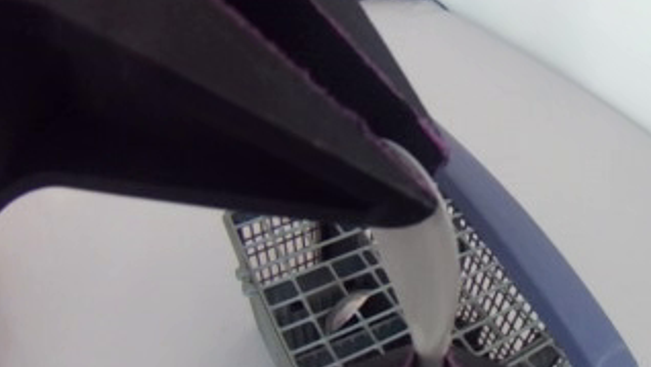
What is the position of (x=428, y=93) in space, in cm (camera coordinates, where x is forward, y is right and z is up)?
(63.8, 14.2, 12.9)

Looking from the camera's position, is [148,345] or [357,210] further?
[148,345]

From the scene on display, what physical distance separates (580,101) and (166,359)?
661 mm

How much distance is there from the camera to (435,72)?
0.686 m

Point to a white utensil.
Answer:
[428, 300]

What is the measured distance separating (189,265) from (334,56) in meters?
0.368

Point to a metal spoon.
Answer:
(349, 310)

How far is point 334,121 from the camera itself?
0.214ft

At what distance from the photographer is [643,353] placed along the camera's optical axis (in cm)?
31.3

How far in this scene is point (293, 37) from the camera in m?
0.079

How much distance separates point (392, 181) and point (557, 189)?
481 mm

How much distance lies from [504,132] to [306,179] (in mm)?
552

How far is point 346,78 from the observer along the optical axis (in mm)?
80

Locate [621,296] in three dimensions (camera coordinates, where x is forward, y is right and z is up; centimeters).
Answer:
(36.2, 27.3, -10.3)

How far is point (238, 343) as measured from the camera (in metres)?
0.349

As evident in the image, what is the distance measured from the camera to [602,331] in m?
0.114

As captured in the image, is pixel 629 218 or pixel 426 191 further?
pixel 629 218

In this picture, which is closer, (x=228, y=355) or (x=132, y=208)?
(x=228, y=355)

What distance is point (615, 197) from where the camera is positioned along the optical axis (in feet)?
1.539
